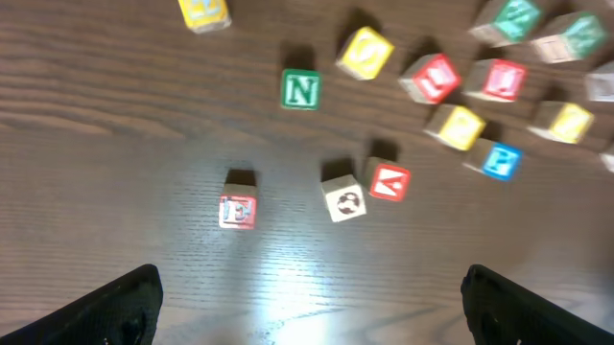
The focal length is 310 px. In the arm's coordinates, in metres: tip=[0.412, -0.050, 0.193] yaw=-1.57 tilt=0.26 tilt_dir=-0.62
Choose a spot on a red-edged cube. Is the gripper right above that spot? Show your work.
Red-edged cube: at (429, 80)
Going straight down, the gripper lands at: (274, 156)
Offset right in the image ≈ 0.124 m
Offset up in the image ≈ 0.068 m
Image right, in the arm's axes = (cos(yaw), sin(yaw)) = (cos(-1.57), sin(-1.57)) = (0.001, -1.000)
Image up, in the arm's axes = (-sin(yaw), cos(yaw)) = (1.000, 0.001)
Move = offset right × image right + offset up × image up = 0.124 × (0.001, -1.000) + 0.068 × (1.000, 0.001) = (0.068, -0.124) m
New position = tip + move = (0.412, -0.050) + (0.068, -0.124) = (0.480, -0.174) m
Distance to move = √(0.068² + (-0.124)²) = 0.141 m
Lined up (within 0.02 m)? 0.141 ≥ 0.02, so no
